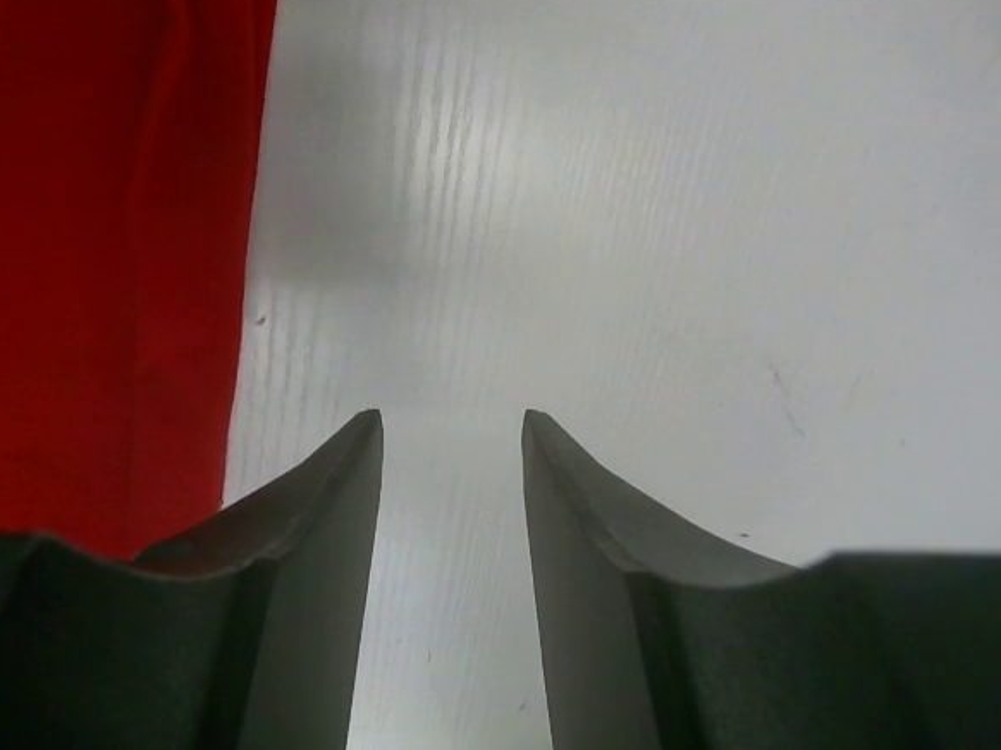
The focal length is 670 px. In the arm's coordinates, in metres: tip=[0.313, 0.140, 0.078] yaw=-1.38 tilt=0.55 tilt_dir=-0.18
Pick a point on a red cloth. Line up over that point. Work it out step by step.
Red cloth: pixel (85, 69)
Where the gripper would land: (406, 329)
Offset right in the image ≈ -0.078 m
Offset up in the image ≈ 0.076 m
Image right, in the arm's axes = (cos(yaw), sin(yaw)) = (cos(-1.38), sin(-1.38)) = (0.190, -0.982)
Image up, in the arm's axes = (-sin(yaw), cos(yaw)) = (0.982, 0.190)
Move = offset right × image right + offset up × image up = -0.078 × (0.190, -0.982) + 0.076 × (0.982, 0.190) = (0.060, 0.091) m
Goal = tip + move = (0.313, 0.140) + (0.060, 0.091) = (0.373, 0.231) m
Length of the move = √(0.060² + 0.091²) = 0.109 m
Lined up before moving (within 0.02 m)? 0.109 ≥ 0.02, so no
